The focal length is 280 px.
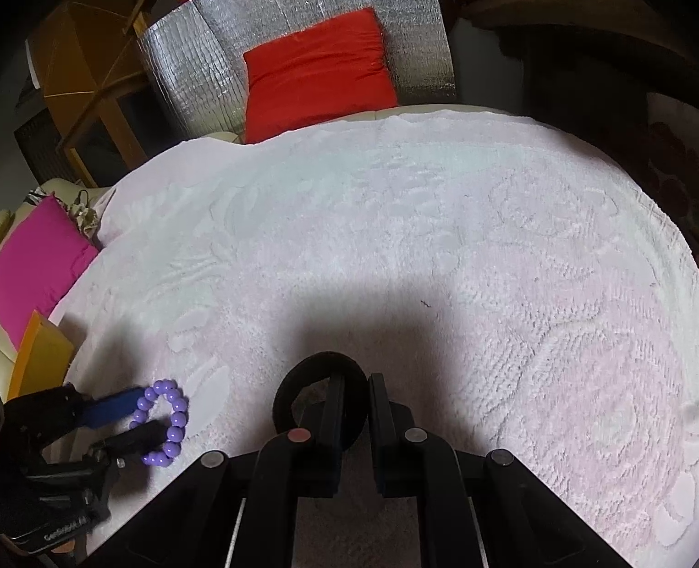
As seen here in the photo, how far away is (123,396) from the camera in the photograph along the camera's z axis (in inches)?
4.96

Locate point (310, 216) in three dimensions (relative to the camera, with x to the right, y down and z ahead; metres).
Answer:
(-0.032, -0.056, 0.225)

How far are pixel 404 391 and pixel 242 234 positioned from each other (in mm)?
193

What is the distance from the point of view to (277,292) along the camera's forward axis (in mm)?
177

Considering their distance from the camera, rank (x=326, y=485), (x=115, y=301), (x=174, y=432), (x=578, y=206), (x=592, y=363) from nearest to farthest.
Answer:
(x=326, y=485) < (x=592, y=363) < (x=174, y=432) < (x=578, y=206) < (x=115, y=301)

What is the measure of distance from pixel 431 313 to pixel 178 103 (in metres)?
1.17

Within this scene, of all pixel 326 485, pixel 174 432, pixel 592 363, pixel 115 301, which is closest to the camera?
pixel 326 485

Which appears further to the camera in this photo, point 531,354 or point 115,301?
point 115,301

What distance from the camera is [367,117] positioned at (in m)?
0.47

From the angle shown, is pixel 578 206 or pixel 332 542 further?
pixel 578 206

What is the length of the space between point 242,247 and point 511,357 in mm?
206

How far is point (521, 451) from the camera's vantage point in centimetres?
8.4

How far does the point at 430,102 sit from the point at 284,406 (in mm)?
918

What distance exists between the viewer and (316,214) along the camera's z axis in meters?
0.23

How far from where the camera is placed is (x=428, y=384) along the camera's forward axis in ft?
0.38

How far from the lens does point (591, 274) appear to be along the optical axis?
0.407 feet

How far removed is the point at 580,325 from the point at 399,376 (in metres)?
0.10

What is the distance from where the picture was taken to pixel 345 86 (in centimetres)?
56.0

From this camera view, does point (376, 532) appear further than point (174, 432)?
No

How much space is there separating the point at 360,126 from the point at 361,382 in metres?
0.38

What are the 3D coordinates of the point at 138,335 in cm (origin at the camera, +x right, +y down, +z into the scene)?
(-17.9, 4.0, 18.8)

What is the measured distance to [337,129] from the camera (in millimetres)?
396

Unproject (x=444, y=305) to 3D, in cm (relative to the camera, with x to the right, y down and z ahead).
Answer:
(5.0, 1.1, 14.2)
